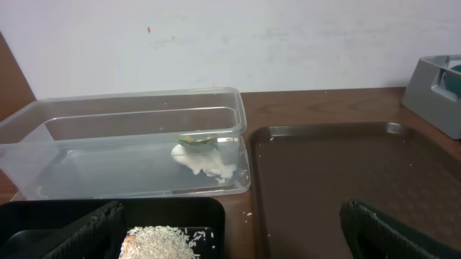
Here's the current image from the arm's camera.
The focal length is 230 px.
Operator: Distance from the end of the fingers to the black tray seen at column 32, row 219, please.
A. 0.148 meters B. 0.308 meters
Robot: B
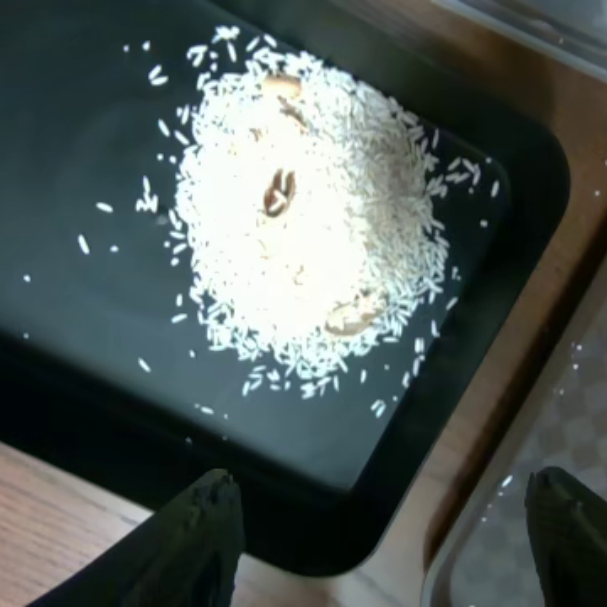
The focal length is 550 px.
Operator: Distance from the end of the fingers to the black tray seen at column 14, row 137, please.
A. 0.060 meters B. 0.113 meters C. 0.212 meters
Robot: C
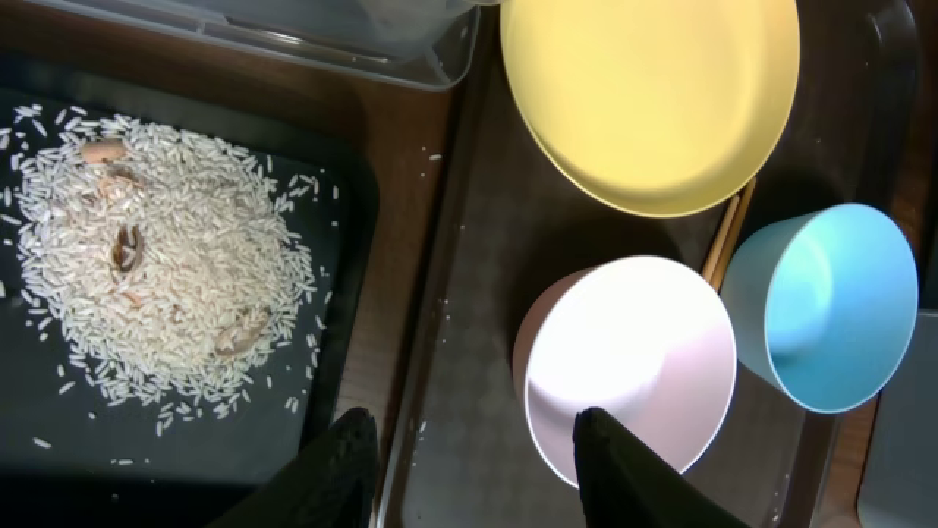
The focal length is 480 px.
Operator: Distance from the end of the fingers to the cup seen at column 818, row 294, please.
A. 0.175 meters B. 0.323 meters
Robot: B
